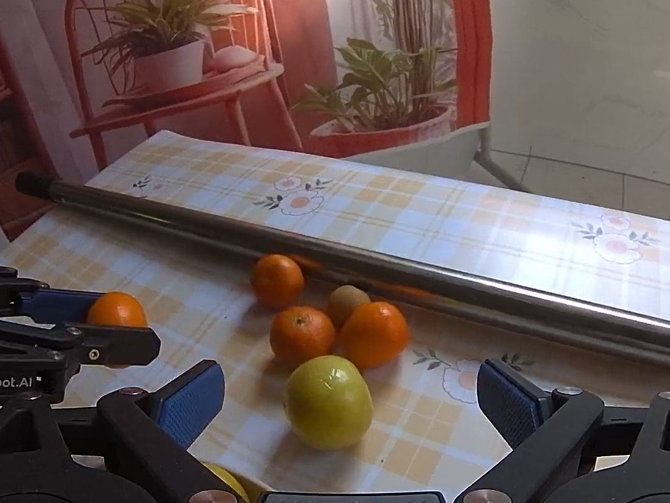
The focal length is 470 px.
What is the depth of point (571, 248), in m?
0.316
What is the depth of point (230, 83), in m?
0.866
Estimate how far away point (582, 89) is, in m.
1.103
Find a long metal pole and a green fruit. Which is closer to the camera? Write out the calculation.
Long metal pole: at (561, 319), depth ≈ 24.0 cm
Green fruit: at (325, 401), depth ≈ 20.6 cm
Compare the depths: 20.6 < 24.0
Closer to the camera: green fruit
